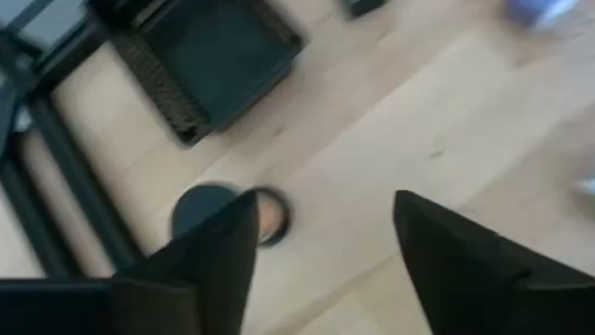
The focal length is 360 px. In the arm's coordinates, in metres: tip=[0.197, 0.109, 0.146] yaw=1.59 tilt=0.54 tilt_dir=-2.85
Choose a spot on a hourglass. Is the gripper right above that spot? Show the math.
Hourglass: pixel (197, 203)
Spot straight below the gripper: (341, 200)
Offset right in the picture ≈ -0.070 m
Offset up in the picture ≈ -0.001 m
Picture right, in the arm's axes = (cos(yaw), sin(yaw)) = (cos(1.59), sin(1.59)) = (-0.019, 1.000)
Picture up, in the arm's axes = (-sin(yaw), cos(yaw)) = (-1.000, -0.019)
Move = offset right · picture right + offset up · picture up = -0.070 · (-0.019, 1.000) + (-0.001) · (-1.000, -0.019) = (0.002, -0.070) m
Target = tip + move = (0.197, 0.109) + (0.002, -0.070) = (0.199, 0.039) m
Distance to move = √(0.002² + (-0.070)²) = 0.070 m
Lined up (within 0.02 m)? 0.070 ≥ 0.02, so no
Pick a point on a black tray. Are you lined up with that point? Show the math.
Black tray: pixel (206, 48)
Spot straight below the gripper: (341, 200)
Offset right in the picture ≈ -0.112 m
Offset up in the picture ≈ 0.130 m
Picture right, in the arm's axes = (cos(yaw), sin(yaw)) = (cos(1.59), sin(1.59)) = (-0.019, 1.000)
Picture up, in the arm's axes = (-sin(yaw), cos(yaw)) = (-1.000, -0.019)
Move = offset right · picture right + offset up · picture up = -0.112 · (-0.019, 1.000) + 0.130 · (-1.000, -0.019) = (-0.128, -0.114) m
Target = tip + move = (0.197, 0.109) + (-0.128, -0.114) = (0.069, -0.005) m
Distance to move = √((-0.128)² + (-0.114)²) = 0.171 m
Lined up (within 0.02 m)? 0.171 ≥ 0.02, so no
